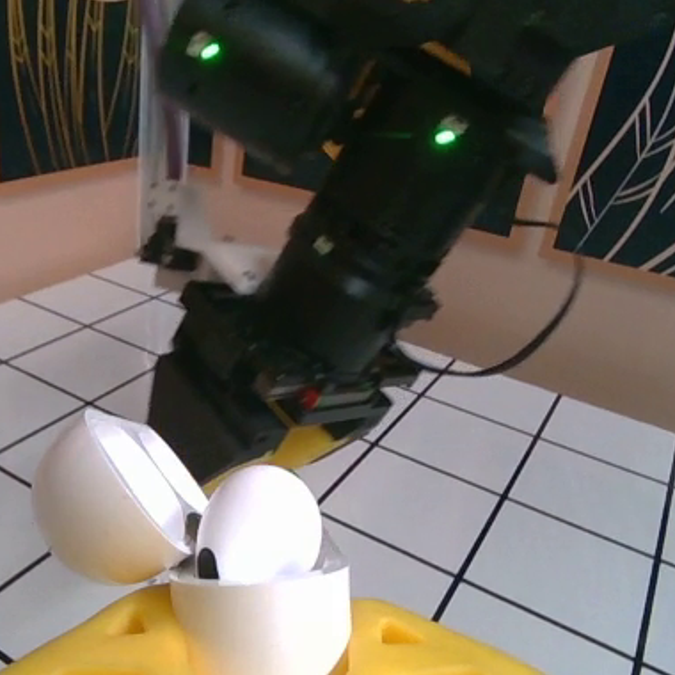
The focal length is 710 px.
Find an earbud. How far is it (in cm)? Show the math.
Location: (260, 526)
Edges: (199, 524), (320, 524)
Span in the image = 320 - 199 = 121 px
Real span ≈ 1.4 cm
Distance from the camera = focal length · real span / span in the image = 710 · 1.4 / 121 = 8.2 cm
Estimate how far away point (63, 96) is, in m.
0.70
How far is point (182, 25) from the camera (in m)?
0.23
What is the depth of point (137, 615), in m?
0.08
